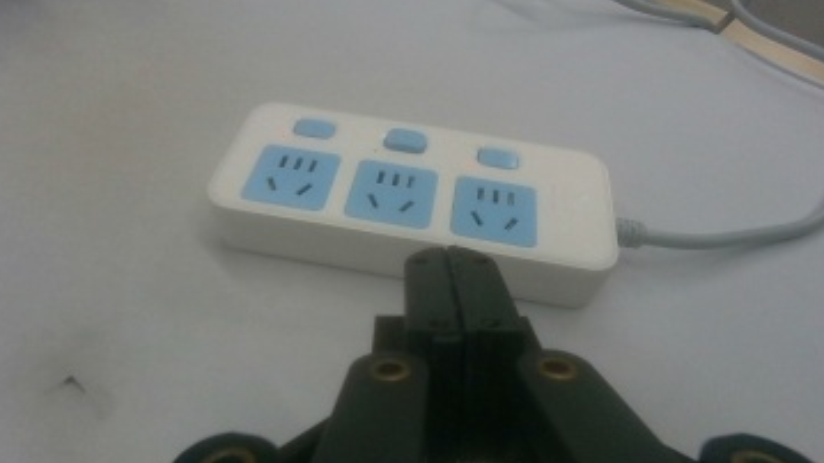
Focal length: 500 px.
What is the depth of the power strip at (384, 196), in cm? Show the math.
Real span ≈ 16.4 cm
Opposite edges: (219, 168), (613, 236)
Span in the image = sqrt((613 - 219)^2 + (236 - 168)^2) = 400 px
Distance = focal length * real span / span in the image = 500 * 16.4 / 400 = 20.5 cm
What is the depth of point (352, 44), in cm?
32.8
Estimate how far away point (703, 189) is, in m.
0.269
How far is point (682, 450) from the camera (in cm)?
18.0
